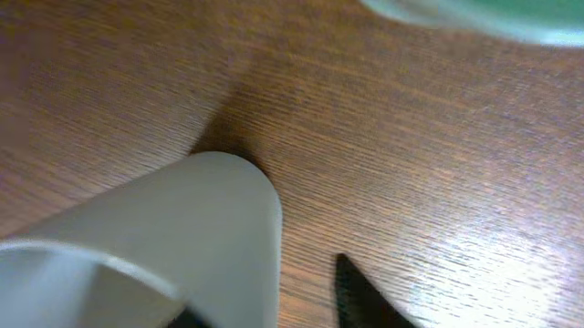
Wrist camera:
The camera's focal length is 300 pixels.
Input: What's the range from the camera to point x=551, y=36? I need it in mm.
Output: 103
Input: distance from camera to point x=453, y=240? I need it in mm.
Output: 135
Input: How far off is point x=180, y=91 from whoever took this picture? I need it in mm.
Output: 129
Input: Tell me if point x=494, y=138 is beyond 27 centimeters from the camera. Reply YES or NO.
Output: NO
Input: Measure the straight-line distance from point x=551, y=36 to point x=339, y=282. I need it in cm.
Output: 11.2
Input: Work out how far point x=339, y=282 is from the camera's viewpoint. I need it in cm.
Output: 8.2
